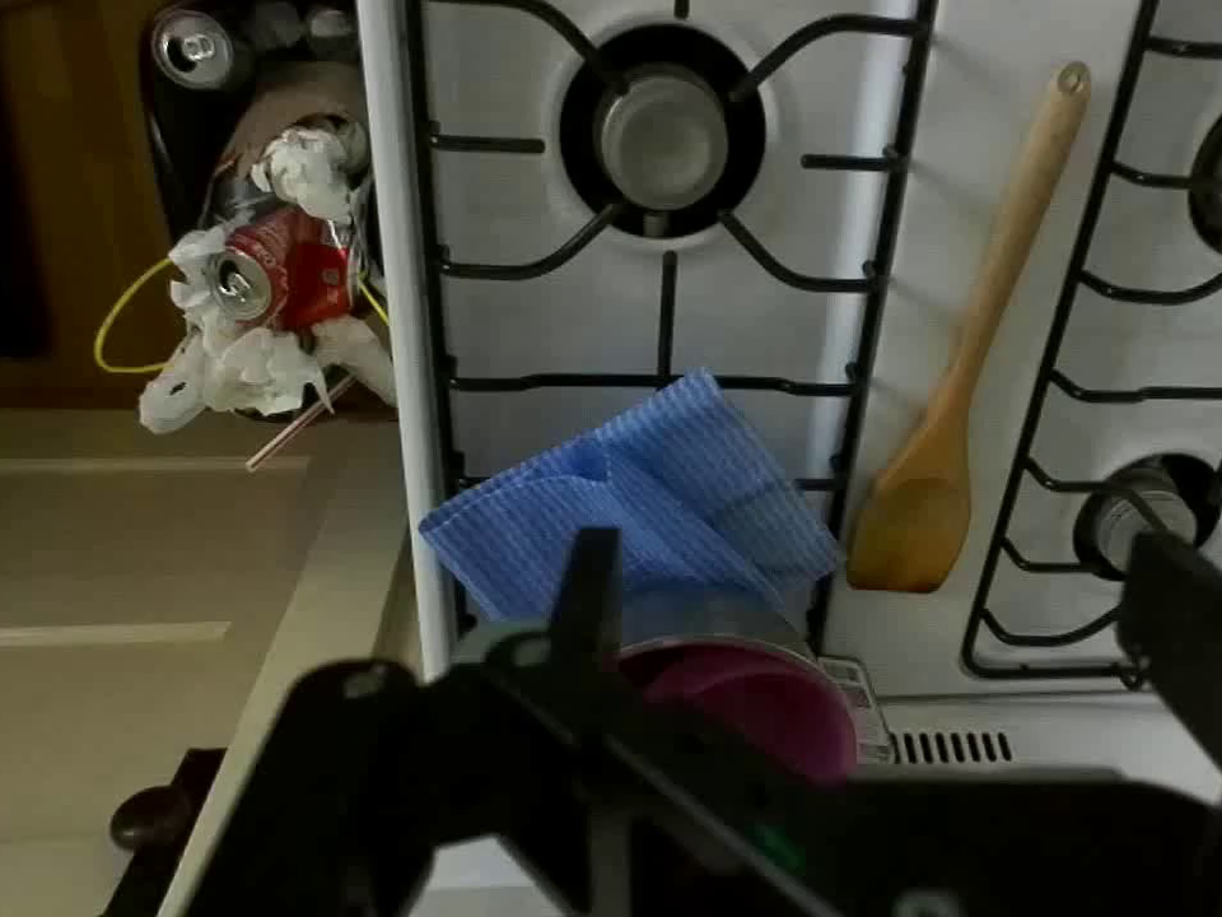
Assess: is the red can at x=284, y=263 narrow enough for a finger spread of 0.06 m? (yes/no)
No
Which direction, right or left, gets the wooden spoon at x=918, y=504 over to the red can at x=284, y=263?
Left
For the red can at x=284, y=263 to reach the wooden spoon at x=918, y=504, which vertical direction in the image does it need to move?
Down
